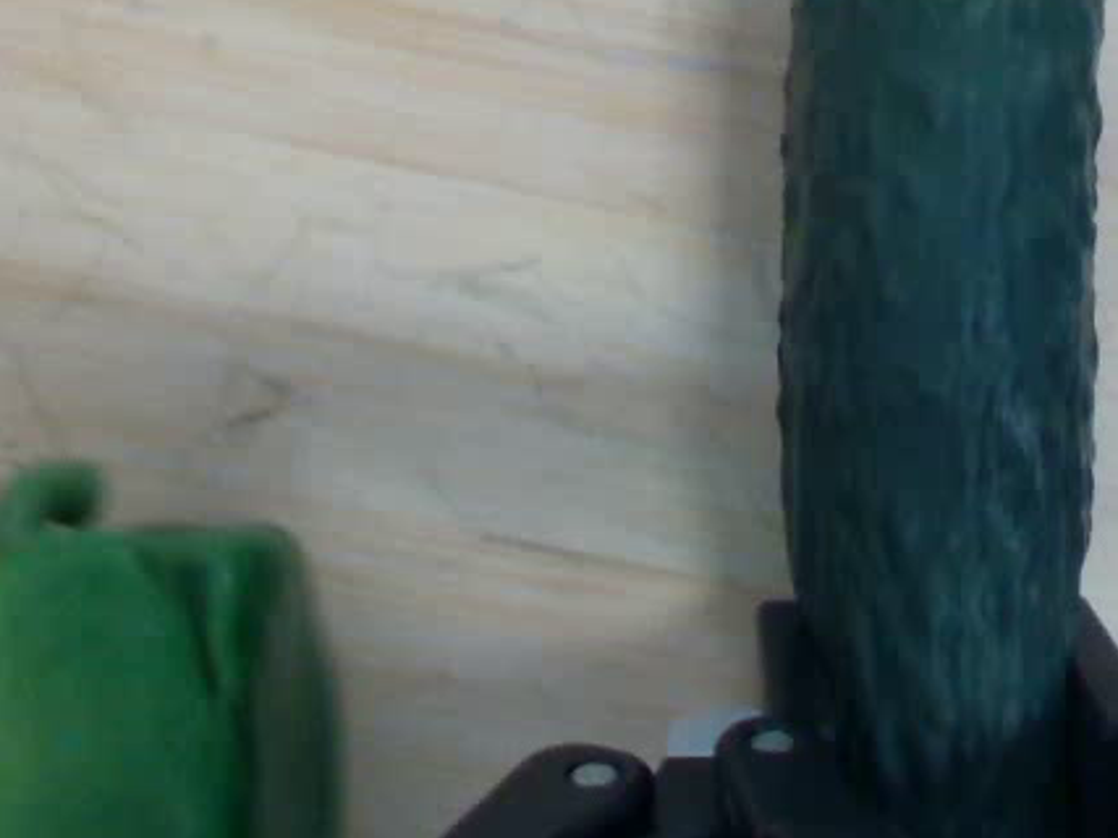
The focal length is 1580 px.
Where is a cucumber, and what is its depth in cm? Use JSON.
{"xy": [943, 352], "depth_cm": 15.9}
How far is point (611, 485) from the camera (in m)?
0.203
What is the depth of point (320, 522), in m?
0.202
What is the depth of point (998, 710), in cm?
16.1
